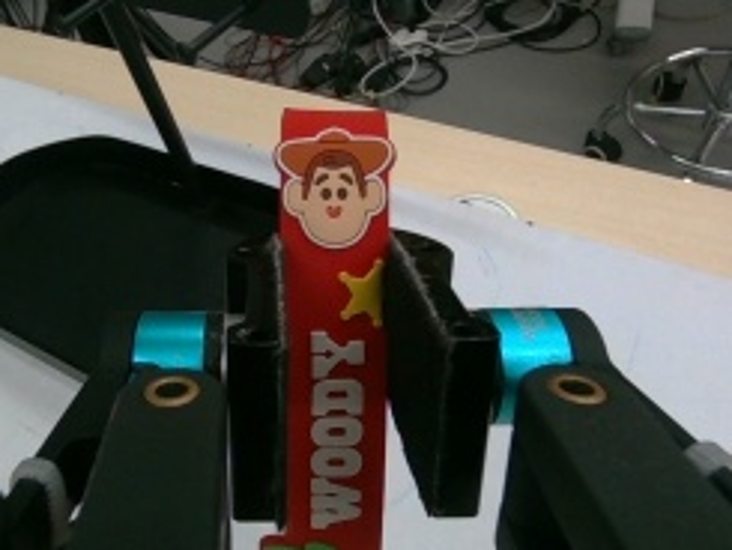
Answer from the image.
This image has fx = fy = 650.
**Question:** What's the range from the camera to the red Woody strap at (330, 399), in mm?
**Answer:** ~102 mm

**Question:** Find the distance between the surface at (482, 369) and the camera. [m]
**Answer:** ~0.08 m

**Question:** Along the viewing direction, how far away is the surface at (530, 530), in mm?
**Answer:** ~76 mm

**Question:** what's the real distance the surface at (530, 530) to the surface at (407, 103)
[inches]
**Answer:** ~56 in

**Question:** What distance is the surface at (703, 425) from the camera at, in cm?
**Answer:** ~32 cm

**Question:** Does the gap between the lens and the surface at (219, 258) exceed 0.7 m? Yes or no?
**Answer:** no

